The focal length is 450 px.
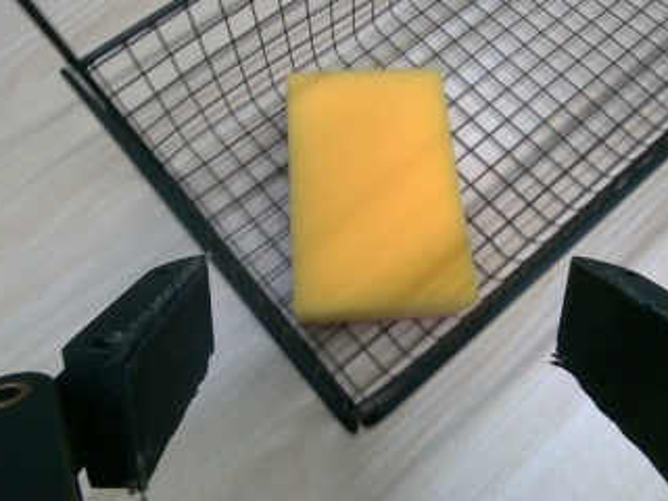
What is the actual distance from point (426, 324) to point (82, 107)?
0.203m

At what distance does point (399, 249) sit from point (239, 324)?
0.080m

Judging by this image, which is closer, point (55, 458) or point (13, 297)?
point (55, 458)

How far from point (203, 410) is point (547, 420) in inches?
5.64

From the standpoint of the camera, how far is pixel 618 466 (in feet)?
0.585

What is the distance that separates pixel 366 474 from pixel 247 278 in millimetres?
96

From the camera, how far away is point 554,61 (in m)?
0.233

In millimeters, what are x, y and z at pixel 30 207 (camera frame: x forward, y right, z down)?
(219, -145, -20)

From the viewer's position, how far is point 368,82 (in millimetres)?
193

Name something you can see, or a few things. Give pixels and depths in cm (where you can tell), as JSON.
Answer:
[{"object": "basket", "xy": [220, 264]}, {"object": "yellow sponge", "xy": [378, 193], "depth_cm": 17.5}]

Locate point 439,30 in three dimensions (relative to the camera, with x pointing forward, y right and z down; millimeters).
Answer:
(241, 57, -118)

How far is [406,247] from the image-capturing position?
0.553ft

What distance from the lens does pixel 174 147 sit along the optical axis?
0.225 m

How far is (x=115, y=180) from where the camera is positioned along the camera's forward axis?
222 millimetres

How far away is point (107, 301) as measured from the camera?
8.06 inches

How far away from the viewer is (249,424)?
188 millimetres

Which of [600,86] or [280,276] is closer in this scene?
[280,276]

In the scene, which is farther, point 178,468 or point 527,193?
point 527,193
